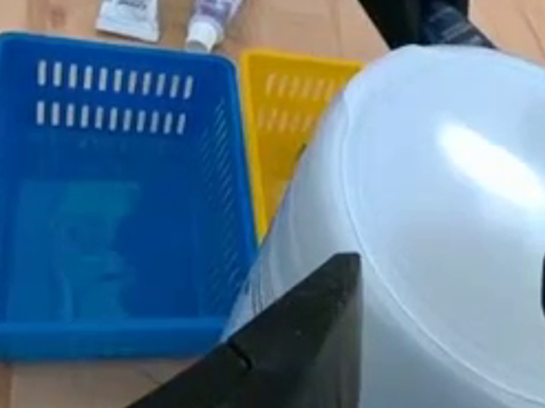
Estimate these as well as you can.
**Question:** How far is the surface at 303,204 from where the picture was taken? A rough figure will do. Tell me briefly.
**Answer:** About 15 cm from the camera.

**Question:** How far is the surface at 499,345 from where the picture was taken? A rough figure will do. Tell me briefly.
**Answer:** About 13 cm from the camera.

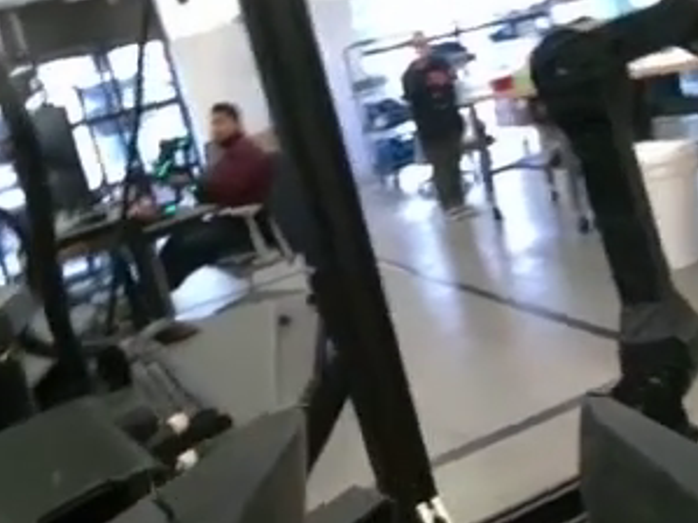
**Question:** How far is the surface at 526,318 from where the picture was taken? A rough figure will do. Tell me briefly.
**Answer:** About 347 cm from the camera.

**Question:** How far is the surface at 454,204 from where the picture was taken? A rough figure will do. Tell me briefly.
**Answer:** About 551 cm from the camera.

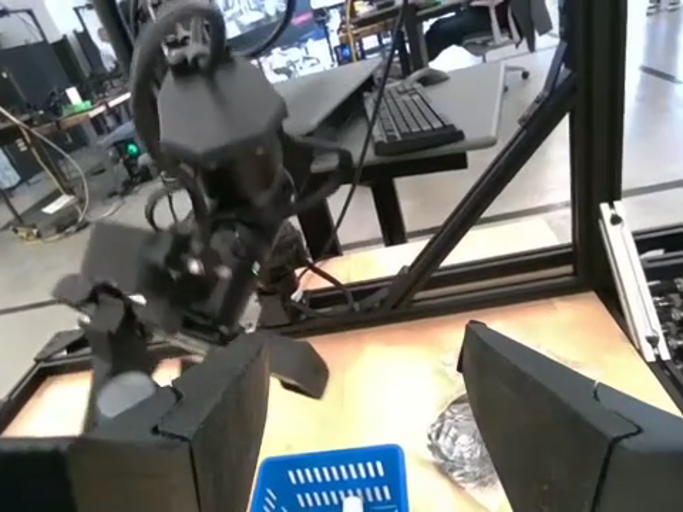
**Question:** How far is the surface at 604,160 from where the picture was taken? A rough figure will do. Tell me briefly.
**Answer:** About 43 cm from the camera.

**Question:** How far is the surface at 535,484 from where the picture was taken? A rough figure will do. Tell me briefly.
**Answer:** About 8 cm from the camera.

